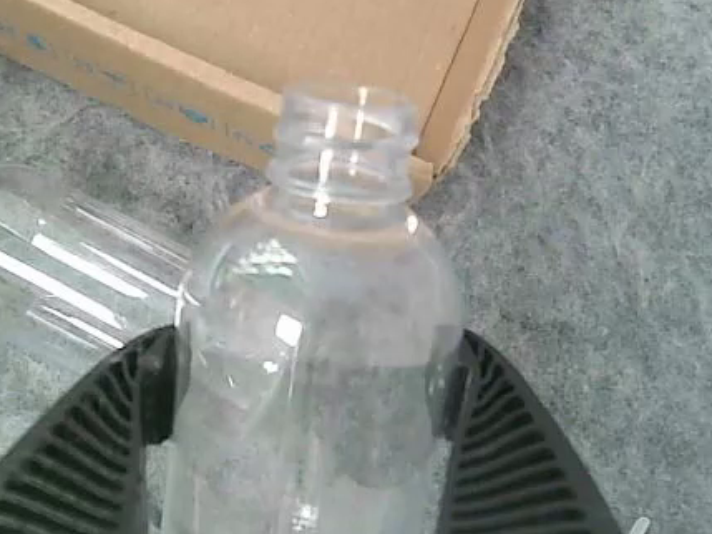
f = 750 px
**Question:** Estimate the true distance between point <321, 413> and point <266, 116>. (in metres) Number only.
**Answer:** 0.089

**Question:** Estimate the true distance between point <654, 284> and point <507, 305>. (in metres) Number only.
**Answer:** 0.053

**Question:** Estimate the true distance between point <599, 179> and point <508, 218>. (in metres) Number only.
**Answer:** 0.038

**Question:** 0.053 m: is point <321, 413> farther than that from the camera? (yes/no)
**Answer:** yes

